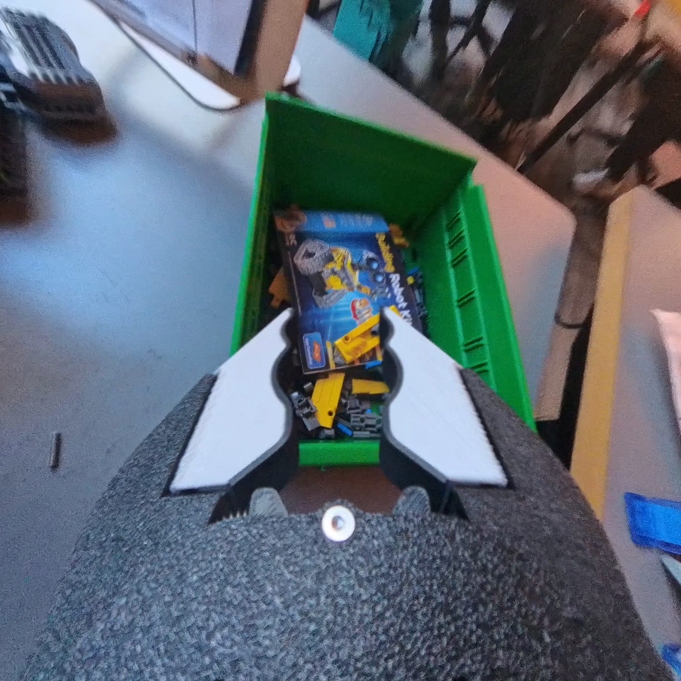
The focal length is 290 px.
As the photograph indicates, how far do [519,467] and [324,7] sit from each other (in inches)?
92.69

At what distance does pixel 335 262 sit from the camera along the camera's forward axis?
0.291 metres

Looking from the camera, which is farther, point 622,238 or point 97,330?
point 622,238

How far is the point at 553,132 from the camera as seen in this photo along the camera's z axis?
4.873 ft

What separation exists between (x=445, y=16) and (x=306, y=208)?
7.054 feet

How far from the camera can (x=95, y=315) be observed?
24.0 cm

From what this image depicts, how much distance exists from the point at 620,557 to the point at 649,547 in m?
0.034

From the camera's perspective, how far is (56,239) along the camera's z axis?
0.820ft

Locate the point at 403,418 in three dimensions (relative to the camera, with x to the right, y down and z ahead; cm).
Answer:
(1.7, 2.1, 7.7)

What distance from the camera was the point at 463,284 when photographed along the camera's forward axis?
0.924 ft

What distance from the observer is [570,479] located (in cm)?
6.4

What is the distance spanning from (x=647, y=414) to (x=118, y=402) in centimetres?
47.2

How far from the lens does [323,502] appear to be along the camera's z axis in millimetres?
245

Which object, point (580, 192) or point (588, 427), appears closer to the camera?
point (588, 427)

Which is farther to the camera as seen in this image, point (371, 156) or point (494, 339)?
point (371, 156)

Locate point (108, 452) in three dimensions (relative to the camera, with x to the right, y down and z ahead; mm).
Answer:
(-174, 84, 214)

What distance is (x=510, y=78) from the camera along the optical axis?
1.488 meters

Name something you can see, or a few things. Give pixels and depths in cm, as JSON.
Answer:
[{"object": "open green bin", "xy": [368, 158], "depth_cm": 28.7}, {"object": "blue printed booklet", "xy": [342, 287], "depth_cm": 28.3}]
